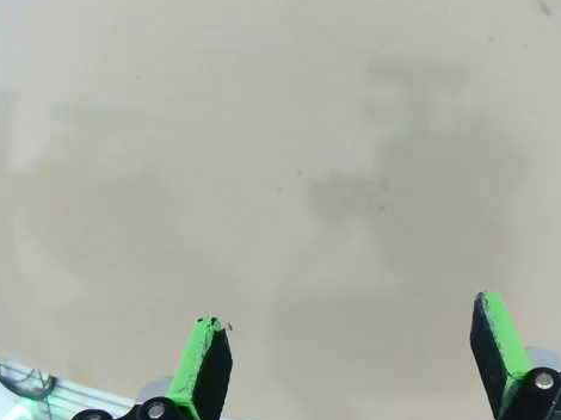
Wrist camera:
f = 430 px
The surface at (110, 159) sits 43.1 centimeters from the camera.
The camera's distance to the surface at (457, 6) comes out to 36.4 centimeters.
Comparing the surface at (383, 22) with the surface at (294, 407), the object at greater depth is the surface at (294, 407).
The surface at (281, 59) appears at a camera distance of 39.5 centimeters.
The surface at (63, 6) is at a depth of 41.4 centimeters.
The distance between the lens and the surface at (123, 167) is 43.0 centimeters.
